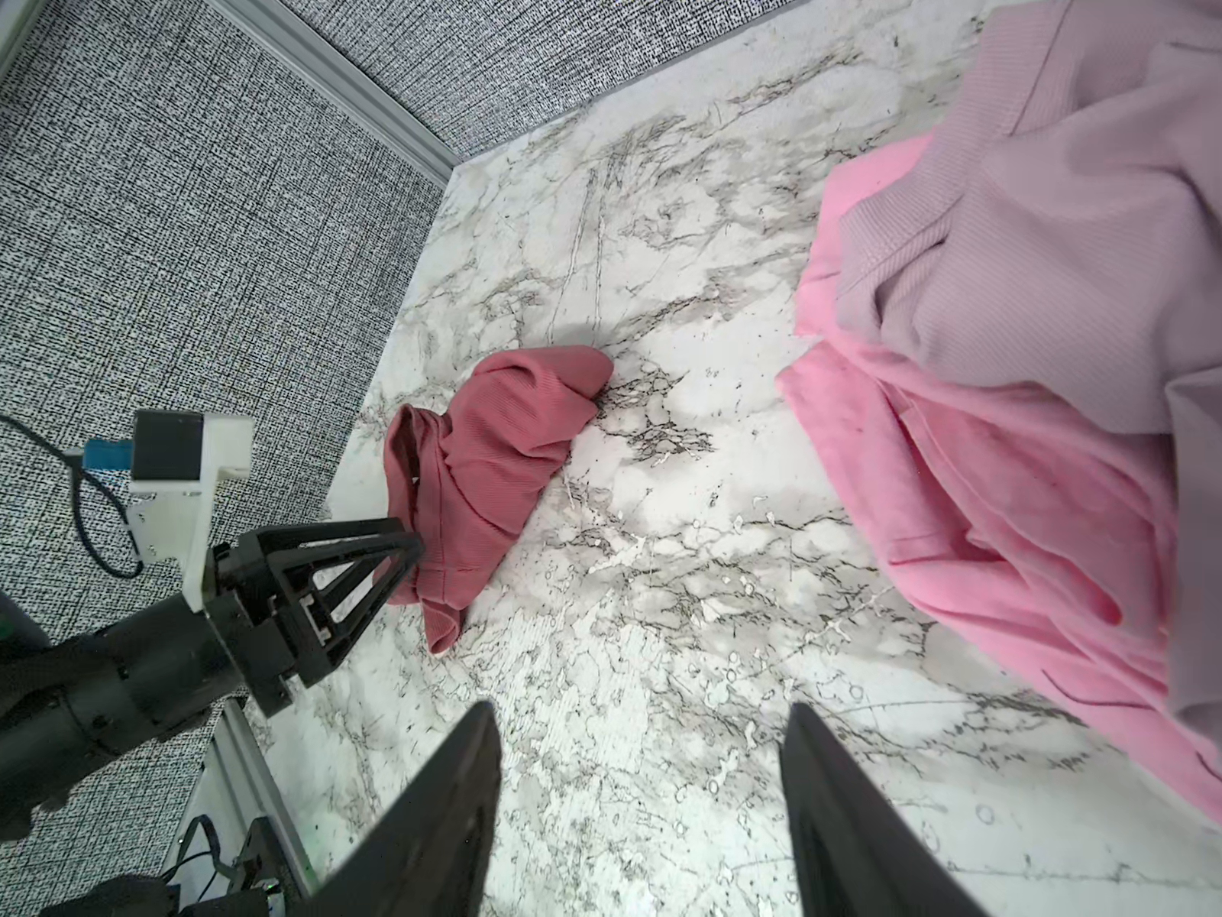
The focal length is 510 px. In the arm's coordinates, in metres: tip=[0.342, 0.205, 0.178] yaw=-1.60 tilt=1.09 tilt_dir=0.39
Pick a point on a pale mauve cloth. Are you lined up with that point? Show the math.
Pale mauve cloth: pixel (1121, 238)
Going straight down, the gripper lands at: (883, 726)
Offset right in the image ≈ 0.109 m
Offset up in the image ≈ 0.110 m
Image right, in the arm's axes = (cos(yaw), sin(yaw)) = (cos(-1.60), sin(-1.60)) = (-0.029, -1.000)
Image up, in the arm's axes = (-sin(yaw), cos(yaw)) = (1.000, -0.029)
Move = offset right × image right + offset up × image up = 0.109 × (-0.029, -1.000) + 0.110 × (1.000, -0.029) = (0.107, -0.112) m
Target = tip + move = (0.342, 0.205) + (0.107, -0.112) = (0.449, 0.093) m
Length of the move = √(0.107² + (-0.112)²) = 0.155 m
Lined up (within 0.02 m)? 0.155 ≥ 0.02, so no
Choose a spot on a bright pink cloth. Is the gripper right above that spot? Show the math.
Bright pink cloth: pixel (1001, 491)
Going straight down, the gripper lands at: (883, 726)
Offset right in the image ≈ 0.064 m
Offset up in the image ≈ 0.069 m
Image right, in the arm's axes = (cos(yaw), sin(yaw)) = (cos(-1.60), sin(-1.60)) = (-0.029, -1.000)
Image up, in the arm's axes = (-sin(yaw), cos(yaw)) = (1.000, -0.029)
Move = offset right × image right + offset up × image up = 0.064 × (-0.029, -1.000) + 0.069 × (1.000, -0.029) = (0.067, -0.066) m
Target = tip + move = (0.342, 0.205) + (0.067, -0.066) = (0.409, 0.139) m
Length of the move = √(0.067² + (-0.066)²) = 0.094 m
Lined up (within 0.02 m)? 0.094 ≥ 0.02, so no
